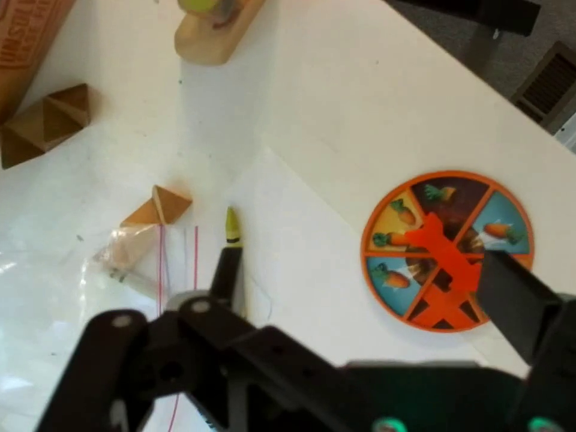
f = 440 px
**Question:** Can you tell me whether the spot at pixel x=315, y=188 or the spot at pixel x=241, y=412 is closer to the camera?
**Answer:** The spot at pixel x=241, y=412, I think.

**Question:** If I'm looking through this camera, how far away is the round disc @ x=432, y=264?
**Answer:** The depth is 25.8 cm.

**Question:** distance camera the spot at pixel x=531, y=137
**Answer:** About 24.1 cm from the camera.

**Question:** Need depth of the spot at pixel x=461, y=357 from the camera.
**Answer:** Looks like 27.1 cm.

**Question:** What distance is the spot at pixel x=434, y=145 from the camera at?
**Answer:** 24.6 cm.

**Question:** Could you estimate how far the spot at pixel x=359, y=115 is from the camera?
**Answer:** I'd say 24.6 cm.

